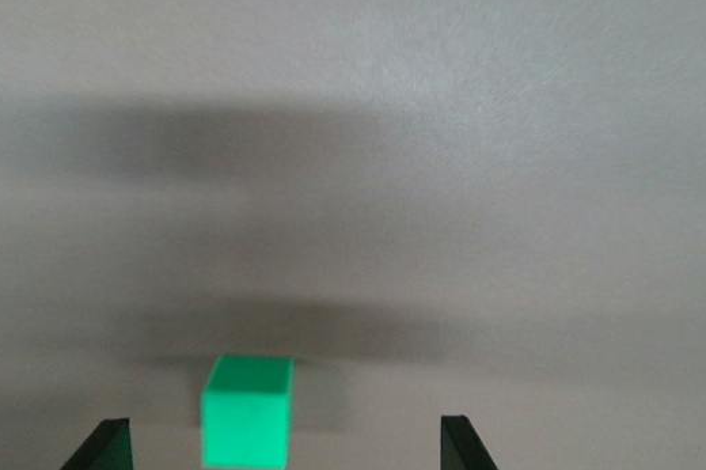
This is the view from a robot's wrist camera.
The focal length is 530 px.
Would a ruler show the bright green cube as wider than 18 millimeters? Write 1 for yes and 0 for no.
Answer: 1
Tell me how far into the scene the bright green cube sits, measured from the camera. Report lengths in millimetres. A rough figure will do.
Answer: 214 millimeters
